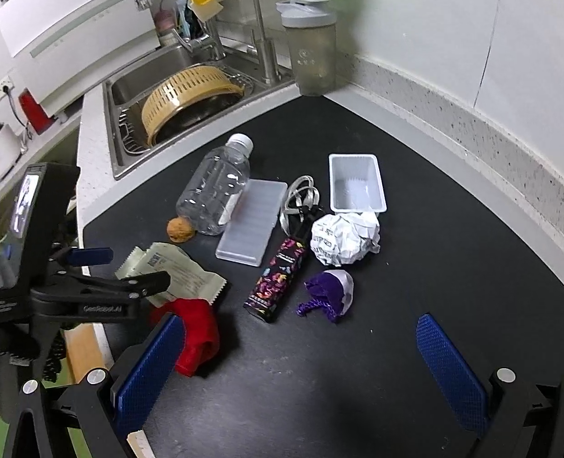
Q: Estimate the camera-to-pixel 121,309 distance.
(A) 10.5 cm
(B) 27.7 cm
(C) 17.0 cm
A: (C) 17.0 cm
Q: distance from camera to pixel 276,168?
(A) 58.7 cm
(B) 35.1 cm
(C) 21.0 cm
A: (B) 35.1 cm
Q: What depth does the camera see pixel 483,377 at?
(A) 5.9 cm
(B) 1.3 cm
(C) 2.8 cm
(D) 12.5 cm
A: (A) 5.9 cm
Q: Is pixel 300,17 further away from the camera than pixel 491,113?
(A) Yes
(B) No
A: (A) Yes
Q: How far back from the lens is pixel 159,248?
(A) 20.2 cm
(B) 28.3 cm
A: (B) 28.3 cm
